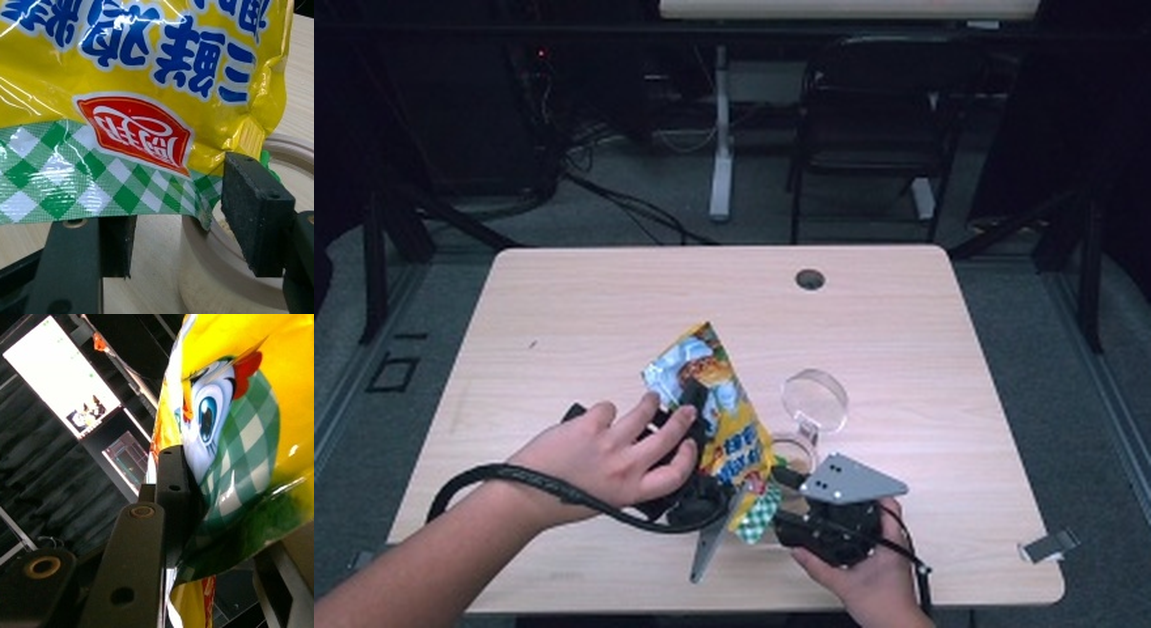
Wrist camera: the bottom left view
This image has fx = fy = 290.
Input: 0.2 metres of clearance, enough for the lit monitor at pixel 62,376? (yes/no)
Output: No
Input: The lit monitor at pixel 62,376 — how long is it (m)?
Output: Approx. 0.83 metres
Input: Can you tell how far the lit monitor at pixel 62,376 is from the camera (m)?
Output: Approx. 2.05 metres
